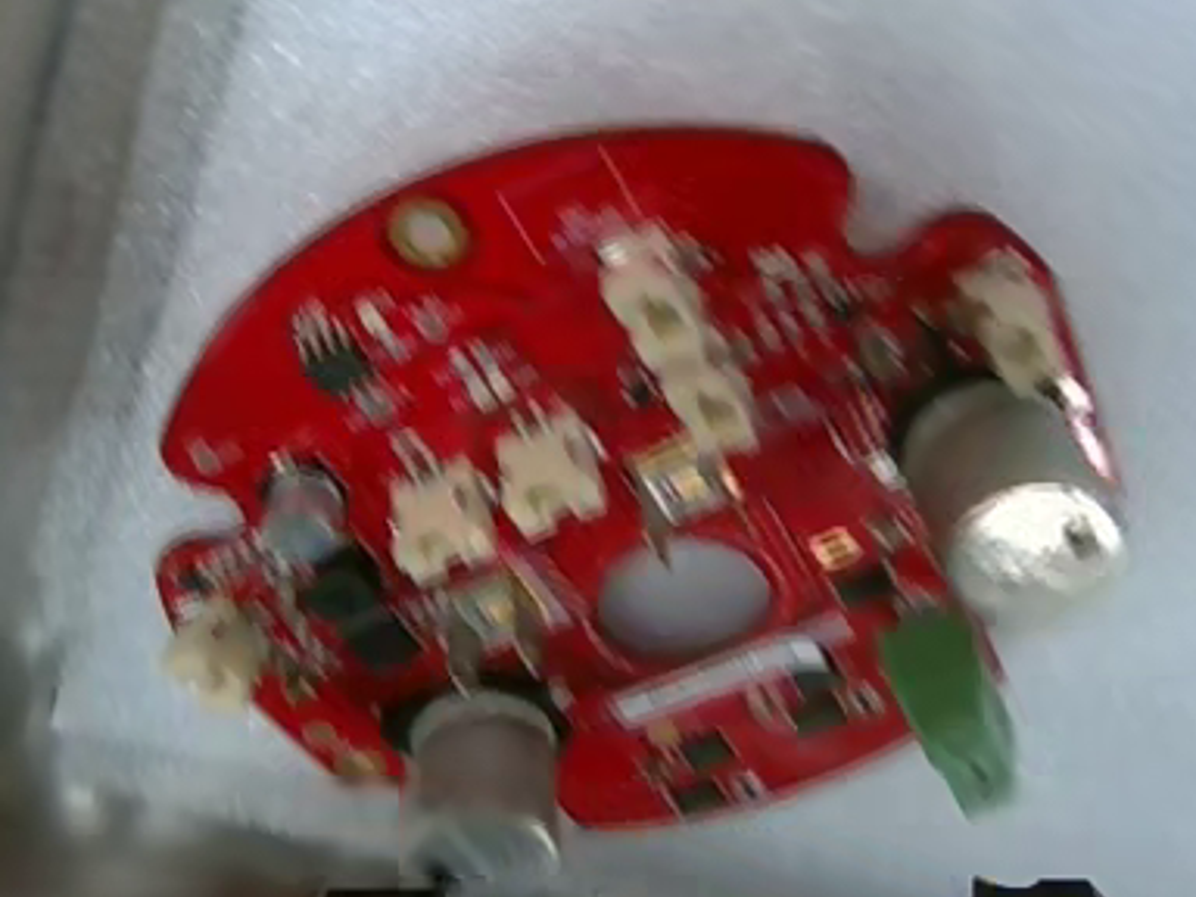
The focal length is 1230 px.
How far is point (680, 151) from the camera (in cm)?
9.8
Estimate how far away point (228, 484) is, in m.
0.111
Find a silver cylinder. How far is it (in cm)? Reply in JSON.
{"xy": [1010, 506], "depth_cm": 10.2}
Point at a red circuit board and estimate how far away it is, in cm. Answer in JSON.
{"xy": [823, 353], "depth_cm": 10.9}
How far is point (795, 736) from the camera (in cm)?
14.1
